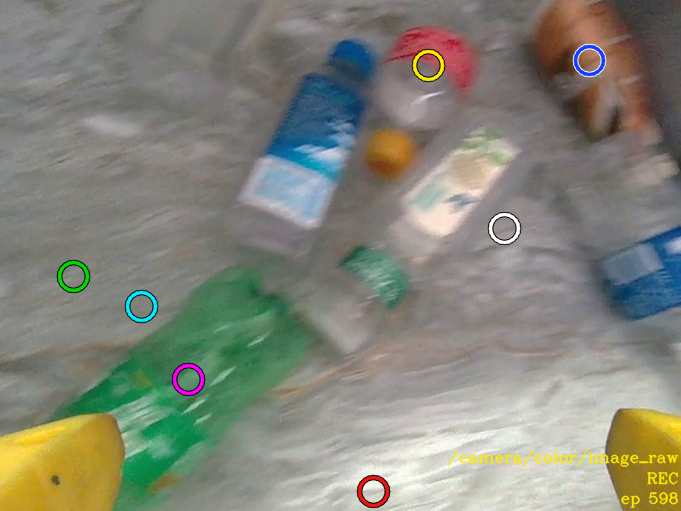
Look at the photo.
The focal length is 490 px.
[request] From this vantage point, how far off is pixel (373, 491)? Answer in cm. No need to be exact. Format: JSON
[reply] {"result_cm": 26}
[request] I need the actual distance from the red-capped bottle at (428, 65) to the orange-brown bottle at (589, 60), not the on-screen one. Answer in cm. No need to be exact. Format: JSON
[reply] {"result_cm": 14}
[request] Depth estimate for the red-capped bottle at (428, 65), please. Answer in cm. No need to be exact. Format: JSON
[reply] {"result_cm": 30}
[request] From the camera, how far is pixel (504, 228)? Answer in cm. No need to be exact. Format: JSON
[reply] {"result_cm": 34}
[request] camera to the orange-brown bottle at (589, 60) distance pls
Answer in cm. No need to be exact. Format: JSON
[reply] {"result_cm": 35}
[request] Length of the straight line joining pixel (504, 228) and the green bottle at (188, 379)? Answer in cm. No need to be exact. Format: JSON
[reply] {"result_cm": 24}
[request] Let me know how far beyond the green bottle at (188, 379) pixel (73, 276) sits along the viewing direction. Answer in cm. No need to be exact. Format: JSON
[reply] {"result_cm": 6}
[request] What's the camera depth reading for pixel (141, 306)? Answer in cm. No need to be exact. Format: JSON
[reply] {"result_cm": 27}
